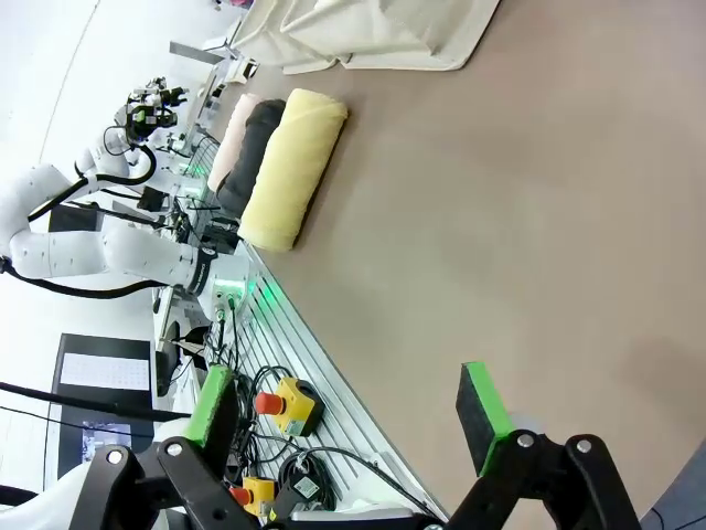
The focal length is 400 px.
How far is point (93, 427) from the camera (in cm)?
91.2
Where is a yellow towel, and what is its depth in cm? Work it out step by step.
Location: (300, 146)
Opposite edges: (258, 246), (321, 95)
Size in pixels = √((321 − 258)² + (246 − 95)²) = 164 px
True size ≈ 20.6 cm
Depth = focal length × true size ÷ size in pixels = 400 × 20.6 ÷ 164 = 50.2 cm
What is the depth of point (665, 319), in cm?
16.5
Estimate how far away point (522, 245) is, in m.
0.254
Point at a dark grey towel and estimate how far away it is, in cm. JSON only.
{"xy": [234, 193], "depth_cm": 63.5}
